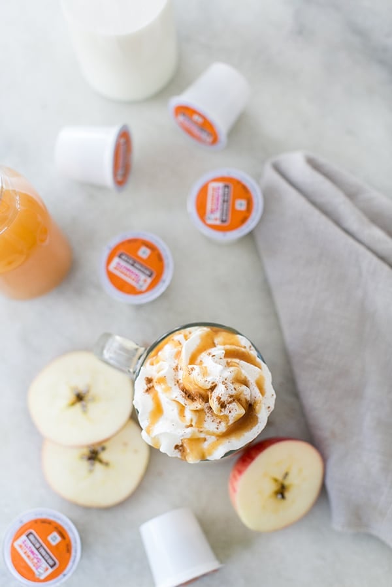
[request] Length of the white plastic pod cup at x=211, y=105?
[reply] approximately 55 millimetres
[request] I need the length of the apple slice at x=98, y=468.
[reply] approximately 67 millimetres
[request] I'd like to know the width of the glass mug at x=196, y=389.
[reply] approximately 76 millimetres
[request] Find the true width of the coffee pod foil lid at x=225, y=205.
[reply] approximately 50 millimetres
